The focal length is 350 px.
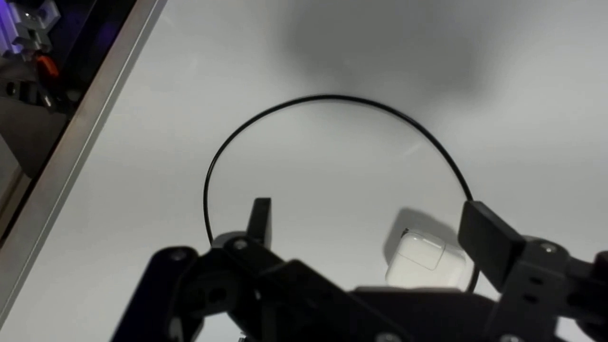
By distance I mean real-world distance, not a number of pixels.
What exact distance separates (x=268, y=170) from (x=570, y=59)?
9.73 inches

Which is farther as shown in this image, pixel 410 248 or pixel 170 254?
pixel 410 248

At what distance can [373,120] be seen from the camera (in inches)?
11.52

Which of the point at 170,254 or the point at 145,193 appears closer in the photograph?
the point at 170,254

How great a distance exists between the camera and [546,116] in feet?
0.799

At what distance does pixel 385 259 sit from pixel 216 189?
0.179 metres

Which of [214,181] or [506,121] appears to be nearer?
[506,121]

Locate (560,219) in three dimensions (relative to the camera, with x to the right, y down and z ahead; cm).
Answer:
(17.7, 3.3, 24.2)

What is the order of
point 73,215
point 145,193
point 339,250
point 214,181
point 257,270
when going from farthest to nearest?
point 73,215 > point 145,193 > point 214,181 > point 339,250 > point 257,270

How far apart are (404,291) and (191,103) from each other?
323mm

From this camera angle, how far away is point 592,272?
0.363ft

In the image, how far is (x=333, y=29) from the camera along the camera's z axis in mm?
303

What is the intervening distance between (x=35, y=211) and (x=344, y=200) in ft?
1.447

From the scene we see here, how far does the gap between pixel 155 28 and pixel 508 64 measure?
0.344 m

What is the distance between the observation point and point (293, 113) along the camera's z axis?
0.321m

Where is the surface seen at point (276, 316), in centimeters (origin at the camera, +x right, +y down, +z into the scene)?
(-0.8, 4.0, 9.7)

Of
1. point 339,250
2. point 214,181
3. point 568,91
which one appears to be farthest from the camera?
point 214,181

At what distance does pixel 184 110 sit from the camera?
36.8 centimetres

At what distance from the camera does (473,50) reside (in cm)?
26.1

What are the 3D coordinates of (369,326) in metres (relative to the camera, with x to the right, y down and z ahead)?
(0.013, 0.032, 0.072)

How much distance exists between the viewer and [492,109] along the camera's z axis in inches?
10.11

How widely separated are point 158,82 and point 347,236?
0.262 metres

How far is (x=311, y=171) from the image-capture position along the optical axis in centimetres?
31.6
